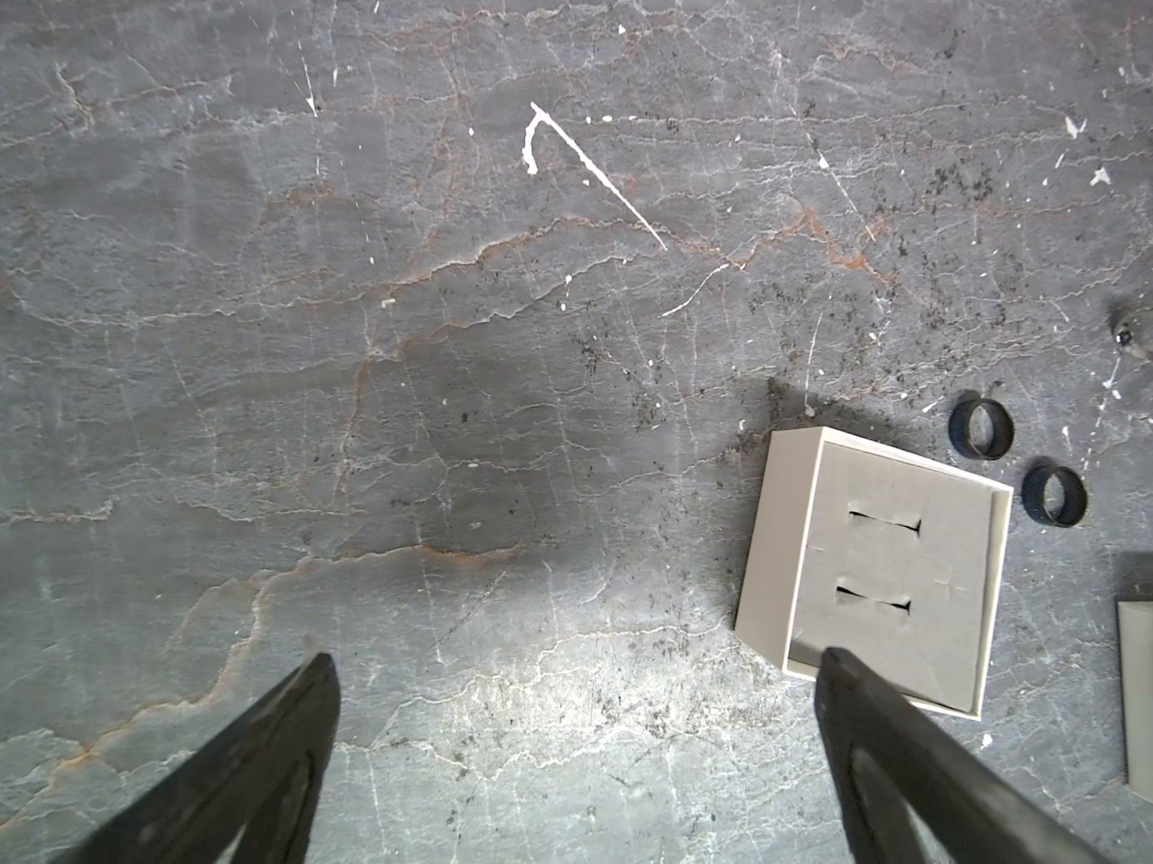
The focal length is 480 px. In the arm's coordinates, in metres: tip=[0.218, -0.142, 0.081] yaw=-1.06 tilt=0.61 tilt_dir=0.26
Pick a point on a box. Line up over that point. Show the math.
Box: at (880, 529)
Going straight down, the gripper lands at: (542, 596)
Gap right in the image ≈ 0.111 m
Gap up in the image ≈ 0.022 m
Image right, in the arm's axes = (cos(yaw), sin(yaw)) = (cos(-1.06), sin(-1.06)) = (0.489, -0.872)
Image up, in the arm's axes = (-sin(yaw), cos(yaw)) = (0.872, 0.489)
Move = gap right · image right + gap up · image up = 0.111 · (0.489, -0.872) + 0.022 · (0.872, 0.489) = (0.073, -0.086) m
New position = tip + move = (0.218, -0.142) + (0.073, -0.086) = (0.291, -0.228) m
Distance to move = √(0.073² + (-0.086)²) = 0.113 m
Lined up already (within 0.02 m)? 0.113 ≥ 0.02, so no
